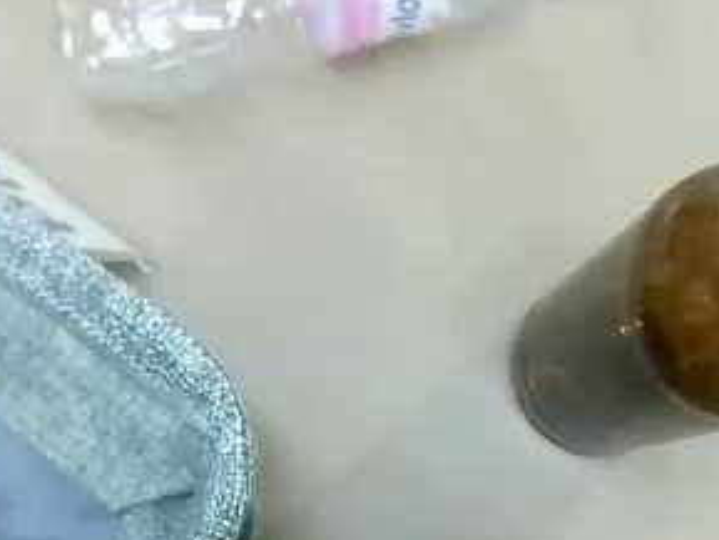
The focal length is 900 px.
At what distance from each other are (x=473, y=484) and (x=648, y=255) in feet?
0.37

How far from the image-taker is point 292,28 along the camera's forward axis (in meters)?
0.28

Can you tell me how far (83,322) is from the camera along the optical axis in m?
0.18

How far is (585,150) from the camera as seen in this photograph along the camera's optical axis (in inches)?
11.58

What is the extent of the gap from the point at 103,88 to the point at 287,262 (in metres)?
0.09

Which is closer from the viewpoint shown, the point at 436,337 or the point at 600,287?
the point at 600,287

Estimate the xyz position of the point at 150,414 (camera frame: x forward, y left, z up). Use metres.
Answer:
(0.238, 0.057, -0.038)

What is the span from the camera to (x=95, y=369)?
24.0 cm

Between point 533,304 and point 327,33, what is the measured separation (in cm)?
10.8

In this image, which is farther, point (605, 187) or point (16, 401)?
point (605, 187)

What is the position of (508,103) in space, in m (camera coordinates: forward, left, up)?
(0.296, -0.049, 0.056)

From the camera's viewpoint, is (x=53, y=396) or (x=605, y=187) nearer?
(x=53, y=396)

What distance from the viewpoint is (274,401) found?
261mm

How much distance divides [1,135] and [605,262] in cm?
19.3

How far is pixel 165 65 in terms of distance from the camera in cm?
28.3

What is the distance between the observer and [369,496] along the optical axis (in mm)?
256

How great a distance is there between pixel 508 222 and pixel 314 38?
8.6 cm

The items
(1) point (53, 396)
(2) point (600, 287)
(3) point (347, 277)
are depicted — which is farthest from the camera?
(3) point (347, 277)

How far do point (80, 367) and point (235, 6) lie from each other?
0.12 meters

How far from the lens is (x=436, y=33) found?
11.84 inches

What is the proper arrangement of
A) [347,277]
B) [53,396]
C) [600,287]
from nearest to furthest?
1. [600,287]
2. [53,396]
3. [347,277]

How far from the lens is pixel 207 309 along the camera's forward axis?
26.7cm

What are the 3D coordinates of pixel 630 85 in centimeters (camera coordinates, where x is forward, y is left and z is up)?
(30.3, -9.4, 6.6)
